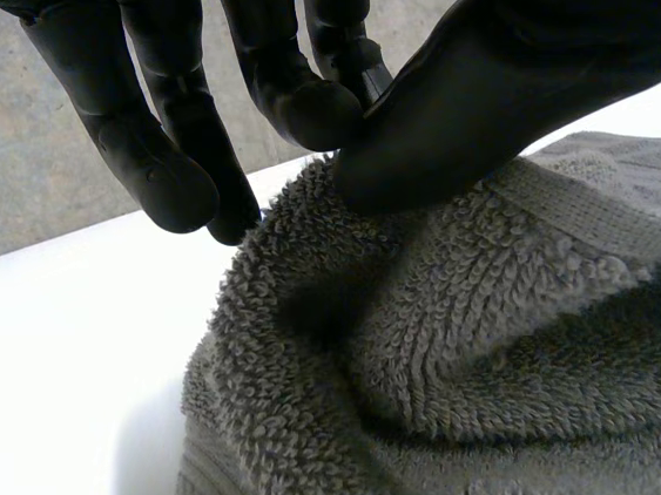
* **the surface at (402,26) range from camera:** 711 mm
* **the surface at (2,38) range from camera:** 507 mm
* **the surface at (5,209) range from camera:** 554 mm
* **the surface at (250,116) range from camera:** 651 mm
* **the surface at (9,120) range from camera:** 532 mm
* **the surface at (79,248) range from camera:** 520 mm
